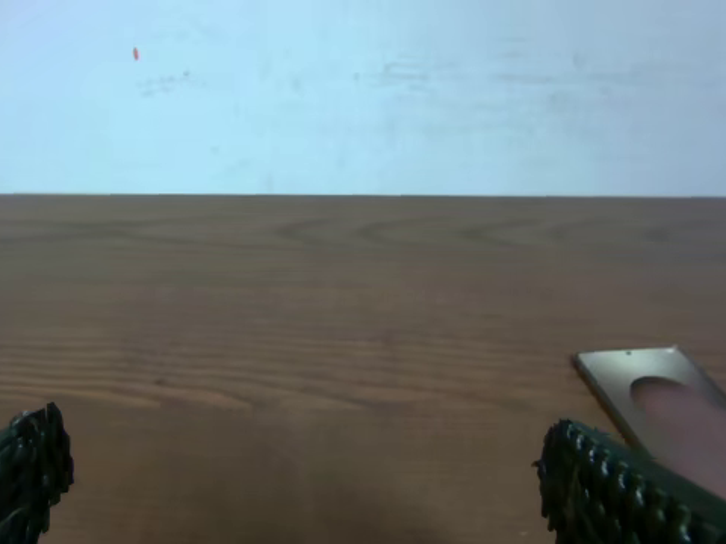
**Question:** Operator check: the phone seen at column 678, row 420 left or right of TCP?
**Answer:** right

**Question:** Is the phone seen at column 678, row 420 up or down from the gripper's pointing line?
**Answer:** down

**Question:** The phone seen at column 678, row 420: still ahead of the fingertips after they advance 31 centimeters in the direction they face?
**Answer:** no

